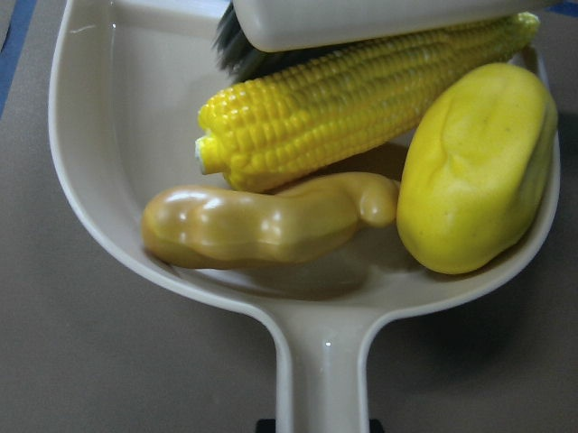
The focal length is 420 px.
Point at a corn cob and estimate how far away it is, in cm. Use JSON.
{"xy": [277, 126], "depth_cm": 16.8}
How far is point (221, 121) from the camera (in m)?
0.17
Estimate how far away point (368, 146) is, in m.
0.18
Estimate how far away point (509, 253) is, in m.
0.18
